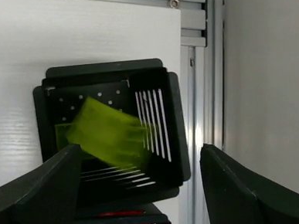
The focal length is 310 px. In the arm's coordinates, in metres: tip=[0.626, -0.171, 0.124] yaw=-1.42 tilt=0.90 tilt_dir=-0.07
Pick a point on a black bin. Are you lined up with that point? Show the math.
Black bin: pixel (103, 70)
Where the gripper would land if lowered vertically: (101, 131)
Gap right in the picture ≈ -0.014 m
Gap up in the picture ≈ 0.042 m
Picture right, in the arm's axes = (cos(yaw), sin(yaw)) = (cos(-1.42), sin(-1.42)) = (0.150, -0.989)
Picture up, in the arm's axes = (-sin(yaw), cos(yaw)) = (0.989, 0.150)
Move = gap right × picture right + gap up × picture up = -0.014 × (0.150, -0.989) + 0.042 × (0.989, 0.150) = (0.039, 0.020) m
Target = tip + move = (0.626, -0.171) + (0.039, 0.020) = (0.665, -0.151) m
Length of the move = √(0.039² + 0.020²) = 0.044 m
Lined up (within 0.02 m)? 0.044 ≥ 0.02, so no
